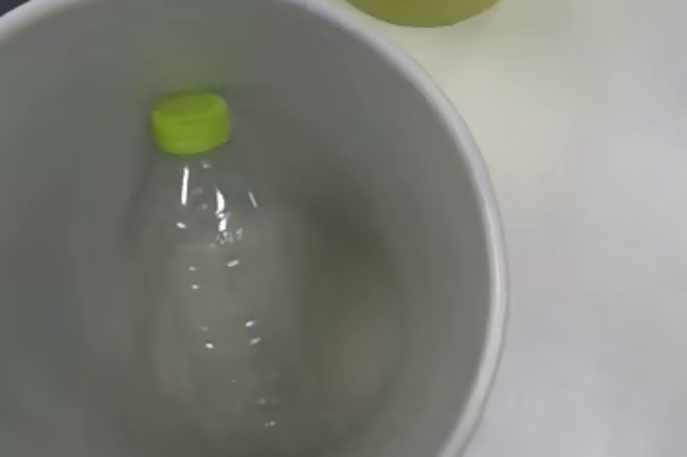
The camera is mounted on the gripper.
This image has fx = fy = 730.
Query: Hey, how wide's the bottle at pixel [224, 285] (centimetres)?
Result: 9.0
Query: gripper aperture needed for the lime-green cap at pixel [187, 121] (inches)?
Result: 1.2
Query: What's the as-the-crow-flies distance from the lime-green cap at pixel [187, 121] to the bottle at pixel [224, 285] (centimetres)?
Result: 12.8
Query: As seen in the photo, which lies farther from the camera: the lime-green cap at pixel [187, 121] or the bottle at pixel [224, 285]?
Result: bottle
